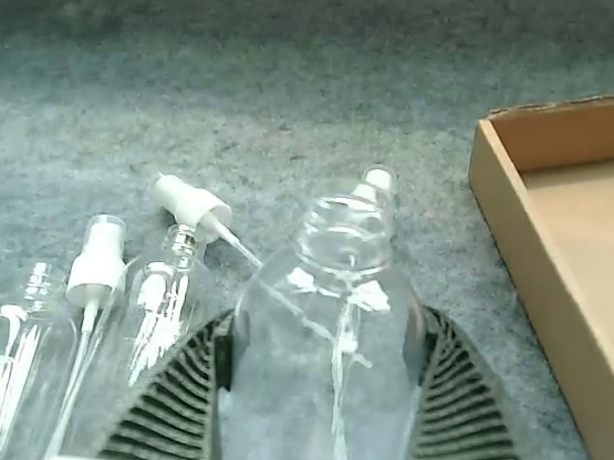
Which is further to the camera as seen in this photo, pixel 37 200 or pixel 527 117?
pixel 37 200

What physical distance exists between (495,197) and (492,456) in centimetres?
16.2

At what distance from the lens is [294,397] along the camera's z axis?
0.375ft

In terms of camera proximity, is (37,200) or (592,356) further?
(37,200)

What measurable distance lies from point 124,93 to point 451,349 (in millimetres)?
294

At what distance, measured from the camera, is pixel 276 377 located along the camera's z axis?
11.5cm

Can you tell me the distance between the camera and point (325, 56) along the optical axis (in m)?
0.340

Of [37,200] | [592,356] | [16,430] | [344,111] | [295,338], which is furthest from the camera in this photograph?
[344,111]

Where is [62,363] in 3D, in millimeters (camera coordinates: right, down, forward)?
(-99, 54, 209)

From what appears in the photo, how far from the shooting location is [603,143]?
249 mm

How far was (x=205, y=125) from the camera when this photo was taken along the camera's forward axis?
0.306 meters

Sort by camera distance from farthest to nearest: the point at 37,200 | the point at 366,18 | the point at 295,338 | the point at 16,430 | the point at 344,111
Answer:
the point at 366,18 → the point at 344,111 → the point at 37,200 → the point at 16,430 → the point at 295,338

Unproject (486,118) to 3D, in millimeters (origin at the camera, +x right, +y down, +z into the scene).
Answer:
(84, -52, 230)

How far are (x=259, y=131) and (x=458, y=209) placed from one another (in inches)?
4.97

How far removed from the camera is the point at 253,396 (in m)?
0.117

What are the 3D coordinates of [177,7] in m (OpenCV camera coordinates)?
(-0.101, -0.175, 0.396)

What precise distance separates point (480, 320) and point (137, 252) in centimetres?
16.3

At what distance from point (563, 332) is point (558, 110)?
0.112m

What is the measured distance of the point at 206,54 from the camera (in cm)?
35.3

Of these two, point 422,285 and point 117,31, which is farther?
point 117,31

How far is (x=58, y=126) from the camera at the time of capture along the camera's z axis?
315mm

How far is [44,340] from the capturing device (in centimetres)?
19.9
